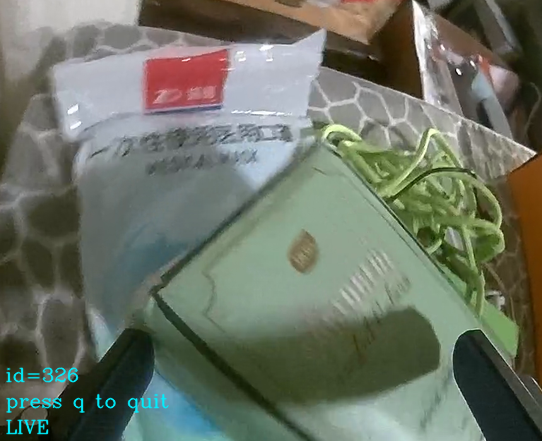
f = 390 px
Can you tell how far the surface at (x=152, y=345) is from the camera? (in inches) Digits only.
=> 4.2
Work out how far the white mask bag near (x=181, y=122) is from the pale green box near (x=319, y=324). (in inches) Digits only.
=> 5.2
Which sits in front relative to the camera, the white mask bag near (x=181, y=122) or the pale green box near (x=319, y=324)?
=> pale green box
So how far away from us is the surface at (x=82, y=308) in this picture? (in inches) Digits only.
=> 6.4
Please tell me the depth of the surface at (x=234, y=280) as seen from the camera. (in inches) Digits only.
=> 4.0
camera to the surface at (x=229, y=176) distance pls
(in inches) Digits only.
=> 7.4
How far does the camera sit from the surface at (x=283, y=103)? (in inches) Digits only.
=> 8.4
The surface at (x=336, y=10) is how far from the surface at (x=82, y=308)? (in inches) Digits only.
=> 21.4
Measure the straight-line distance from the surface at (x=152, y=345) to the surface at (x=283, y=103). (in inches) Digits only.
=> 6.0
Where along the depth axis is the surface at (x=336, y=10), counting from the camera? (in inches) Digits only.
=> 20.7
